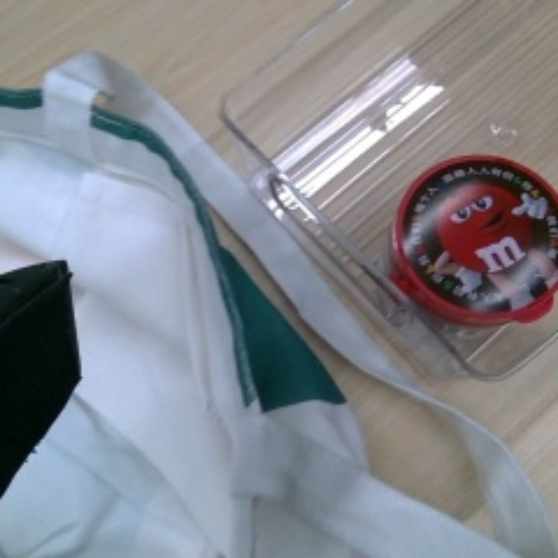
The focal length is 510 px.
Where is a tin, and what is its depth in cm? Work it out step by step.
Pixel: (482, 235)
Opposite edges: (482, 156), (482, 326)
Span in the image = 326 − 156 = 170 px
Actual span ≈ 6.9 cm
Distance from the camera = focal length × actual span / span in the image = 510 × 6.9 / 170 = 20.7 cm
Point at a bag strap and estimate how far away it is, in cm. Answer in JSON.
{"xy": [373, 349], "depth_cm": 25.3}
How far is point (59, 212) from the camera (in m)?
0.243
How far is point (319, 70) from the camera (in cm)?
30.2
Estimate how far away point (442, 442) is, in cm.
24.3
